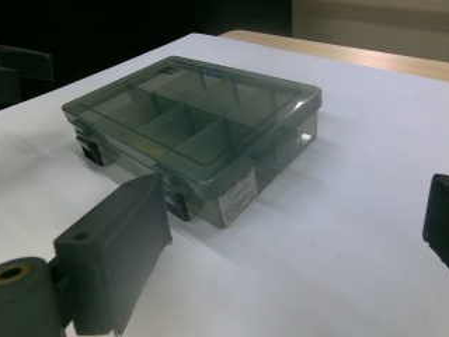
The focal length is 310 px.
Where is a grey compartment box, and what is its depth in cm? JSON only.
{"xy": [188, 101], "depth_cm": 26.7}
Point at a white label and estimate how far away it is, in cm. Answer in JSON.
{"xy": [240, 195], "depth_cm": 21.1}
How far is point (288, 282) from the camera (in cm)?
17.3
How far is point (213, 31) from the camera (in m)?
1.048
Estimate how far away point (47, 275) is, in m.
0.056
